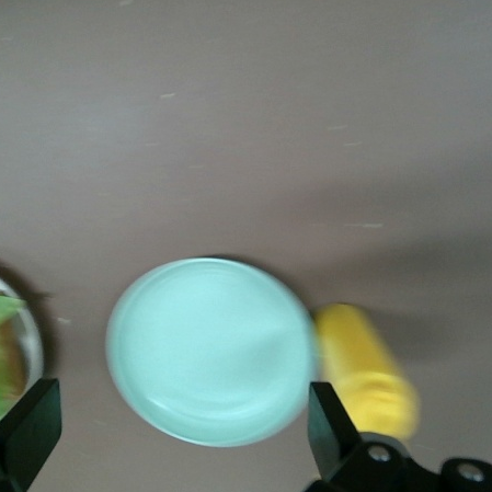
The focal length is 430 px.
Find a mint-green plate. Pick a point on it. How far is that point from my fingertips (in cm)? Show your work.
Where the fingertips would meet: pixel (188, 391), depth: about 16.4 cm
Mint-green plate: pixel (212, 347), depth: about 43.2 cm
Ahead = object depth - fingertip depth = 43.2 - 16.4 = 26.8 cm
Right of the fingertips: about 0.6 cm
Down from the fingertips: about 5.3 cm
Distance = sqrt(ahead^2 + right^2 + down^2) = sqrt(26.8^2 + 0.6^2 + 5.3^2) = 27.3 cm
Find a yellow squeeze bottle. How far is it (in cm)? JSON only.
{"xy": [380, 400], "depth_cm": 27.0}
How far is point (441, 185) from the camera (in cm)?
37.8
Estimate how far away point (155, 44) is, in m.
0.381
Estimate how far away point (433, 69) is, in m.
0.359
